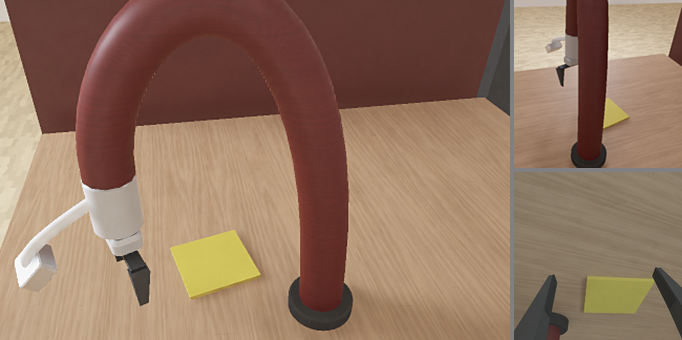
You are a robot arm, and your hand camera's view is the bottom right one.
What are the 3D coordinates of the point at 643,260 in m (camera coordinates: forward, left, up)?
(0.194, -0.065, -0.007)

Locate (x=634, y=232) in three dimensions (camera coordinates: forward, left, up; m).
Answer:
(0.161, -0.044, 0.028)

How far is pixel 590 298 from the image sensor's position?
0.796 ft

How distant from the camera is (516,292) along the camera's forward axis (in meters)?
0.229

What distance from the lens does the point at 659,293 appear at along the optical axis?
0.252 m

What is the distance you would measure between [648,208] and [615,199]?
0.038m

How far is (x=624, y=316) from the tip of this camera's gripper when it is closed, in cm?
23.3

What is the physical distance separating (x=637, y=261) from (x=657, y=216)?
0.069 metres

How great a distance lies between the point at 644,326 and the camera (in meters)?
0.354

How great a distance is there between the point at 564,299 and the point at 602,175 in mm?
216

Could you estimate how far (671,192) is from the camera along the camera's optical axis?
133 millimetres

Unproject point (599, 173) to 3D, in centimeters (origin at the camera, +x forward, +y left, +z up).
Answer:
(11.9, -0.1, 7.3)

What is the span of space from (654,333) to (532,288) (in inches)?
14.59

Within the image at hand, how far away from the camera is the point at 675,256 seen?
0.630ft

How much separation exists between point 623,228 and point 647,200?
0.123 feet

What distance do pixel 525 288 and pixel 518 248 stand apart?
0.288ft

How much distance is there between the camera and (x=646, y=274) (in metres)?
0.215

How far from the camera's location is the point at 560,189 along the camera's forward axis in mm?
125

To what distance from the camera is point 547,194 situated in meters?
0.128
